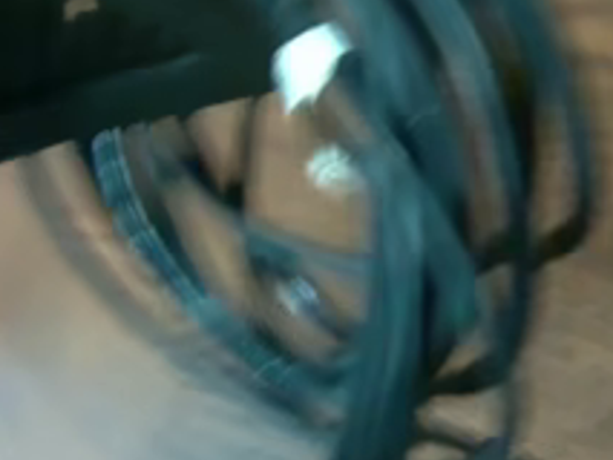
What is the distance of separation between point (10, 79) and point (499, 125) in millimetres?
82

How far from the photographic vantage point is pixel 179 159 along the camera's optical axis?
172mm

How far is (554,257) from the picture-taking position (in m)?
0.30

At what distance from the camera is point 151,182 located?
176 millimetres

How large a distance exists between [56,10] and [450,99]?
6.8 centimetres

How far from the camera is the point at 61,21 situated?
0.499 ft

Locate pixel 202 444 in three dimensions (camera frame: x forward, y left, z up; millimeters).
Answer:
(479, 48, -106)

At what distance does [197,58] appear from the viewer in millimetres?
152

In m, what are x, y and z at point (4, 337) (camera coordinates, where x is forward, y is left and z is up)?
(0.759, 0.224, -0.082)

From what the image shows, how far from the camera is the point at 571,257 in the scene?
0.30m

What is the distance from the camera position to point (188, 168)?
17.3 cm

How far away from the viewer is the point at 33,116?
0.15 metres

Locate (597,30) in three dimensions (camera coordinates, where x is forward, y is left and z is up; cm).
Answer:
(30.5, -9.9, 6.8)

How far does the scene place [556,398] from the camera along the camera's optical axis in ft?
0.96

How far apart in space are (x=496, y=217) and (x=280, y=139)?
0.32 meters
